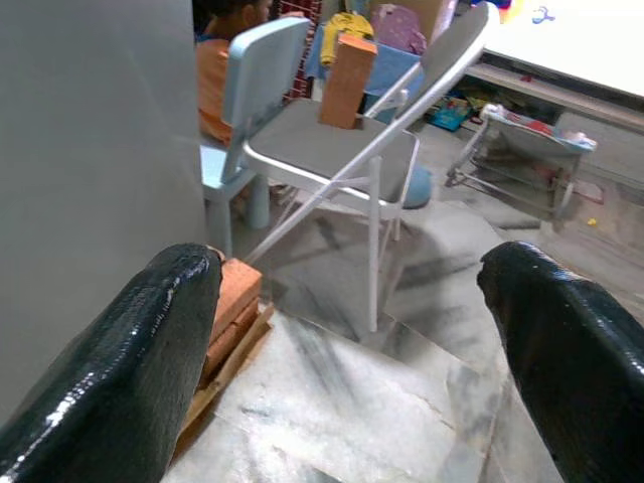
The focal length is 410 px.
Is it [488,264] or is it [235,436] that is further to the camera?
[235,436]

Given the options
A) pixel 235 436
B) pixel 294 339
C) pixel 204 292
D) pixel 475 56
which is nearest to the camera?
pixel 204 292

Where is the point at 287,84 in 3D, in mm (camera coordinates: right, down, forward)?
(-90, -406, 1063)

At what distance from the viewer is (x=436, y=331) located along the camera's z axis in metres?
1.15

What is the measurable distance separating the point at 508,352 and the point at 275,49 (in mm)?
919

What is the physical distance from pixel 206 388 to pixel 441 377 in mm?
580

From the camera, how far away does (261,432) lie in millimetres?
871

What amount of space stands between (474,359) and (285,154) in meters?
0.74

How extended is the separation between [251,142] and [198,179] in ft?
0.77

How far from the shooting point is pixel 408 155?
1.04m

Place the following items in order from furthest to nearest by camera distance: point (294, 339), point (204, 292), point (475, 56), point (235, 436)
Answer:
point (294, 339), point (235, 436), point (475, 56), point (204, 292)

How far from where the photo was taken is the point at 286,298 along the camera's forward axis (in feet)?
3.76

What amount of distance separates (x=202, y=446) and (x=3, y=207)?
63.6 cm

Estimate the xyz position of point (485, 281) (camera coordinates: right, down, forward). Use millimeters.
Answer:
(42, 11, 104)

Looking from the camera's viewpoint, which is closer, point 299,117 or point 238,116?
point 238,116

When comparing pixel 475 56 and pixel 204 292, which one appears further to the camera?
pixel 475 56

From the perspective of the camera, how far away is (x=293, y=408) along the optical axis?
0.92 m

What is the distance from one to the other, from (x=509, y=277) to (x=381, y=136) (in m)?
0.71

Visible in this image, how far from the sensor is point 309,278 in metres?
1.22

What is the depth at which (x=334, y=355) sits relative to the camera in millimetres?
1036

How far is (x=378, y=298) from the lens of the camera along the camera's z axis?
3.951 ft

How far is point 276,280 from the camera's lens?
1.19 m

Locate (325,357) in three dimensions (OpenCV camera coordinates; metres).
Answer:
(0.010, 0.302, 1.029)
